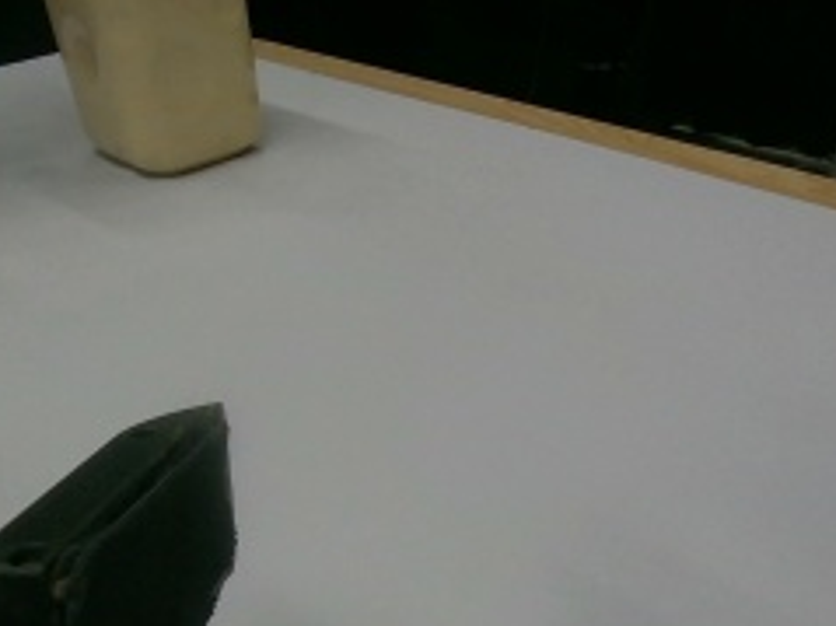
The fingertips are 3.7 inches off the work surface.
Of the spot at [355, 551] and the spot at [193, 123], the spot at [193, 123] is higher.
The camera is 6.7 inches above the work surface.
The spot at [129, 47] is 2.7 inches above the work surface.
